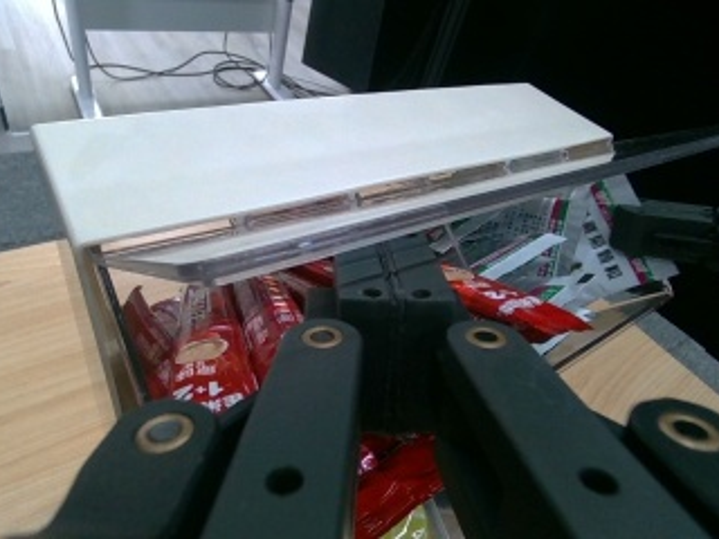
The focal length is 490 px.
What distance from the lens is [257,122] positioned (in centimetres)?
19.0

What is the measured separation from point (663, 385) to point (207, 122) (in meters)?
0.530

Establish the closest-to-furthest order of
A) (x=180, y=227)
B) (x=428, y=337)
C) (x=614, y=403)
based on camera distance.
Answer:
(x=428, y=337), (x=180, y=227), (x=614, y=403)

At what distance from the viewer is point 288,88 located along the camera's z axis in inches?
85.31

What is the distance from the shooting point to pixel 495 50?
4.480 feet

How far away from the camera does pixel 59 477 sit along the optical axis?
30.8cm

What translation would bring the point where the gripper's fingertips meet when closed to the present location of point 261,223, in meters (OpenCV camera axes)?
(-0.037, -0.017, 0.043)

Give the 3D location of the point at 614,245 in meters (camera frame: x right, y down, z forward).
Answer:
(0.128, -0.012, 0.250)

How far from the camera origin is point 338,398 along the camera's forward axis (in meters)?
0.065

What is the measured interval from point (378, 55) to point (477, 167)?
1689 millimetres

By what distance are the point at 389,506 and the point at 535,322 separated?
71 millimetres

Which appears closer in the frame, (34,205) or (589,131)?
(589,131)

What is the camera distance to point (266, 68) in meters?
2.285

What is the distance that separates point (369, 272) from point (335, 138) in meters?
0.108

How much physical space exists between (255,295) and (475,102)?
160 millimetres

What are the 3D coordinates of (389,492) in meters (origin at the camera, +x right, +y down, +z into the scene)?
(0.008, 0.062, 0.134)

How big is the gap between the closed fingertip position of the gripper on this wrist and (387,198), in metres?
0.075

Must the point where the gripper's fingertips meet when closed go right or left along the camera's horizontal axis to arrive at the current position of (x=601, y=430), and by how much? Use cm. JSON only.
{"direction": "right", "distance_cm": 2.2}

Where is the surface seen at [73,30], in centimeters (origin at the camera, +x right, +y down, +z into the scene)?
(-92.3, -77.1, 152.9)

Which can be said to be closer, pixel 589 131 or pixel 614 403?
pixel 589 131

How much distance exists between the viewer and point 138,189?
145mm

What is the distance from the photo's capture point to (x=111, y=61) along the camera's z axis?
199.7cm

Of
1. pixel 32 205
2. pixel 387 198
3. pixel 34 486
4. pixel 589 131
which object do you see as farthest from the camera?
pixel 32 205

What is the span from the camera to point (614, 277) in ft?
0.829

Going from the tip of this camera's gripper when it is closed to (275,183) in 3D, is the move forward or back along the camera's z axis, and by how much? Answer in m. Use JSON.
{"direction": "forward", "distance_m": 0.052}

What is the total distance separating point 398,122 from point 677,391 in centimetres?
46.8

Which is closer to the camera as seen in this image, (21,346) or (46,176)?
(46,176)
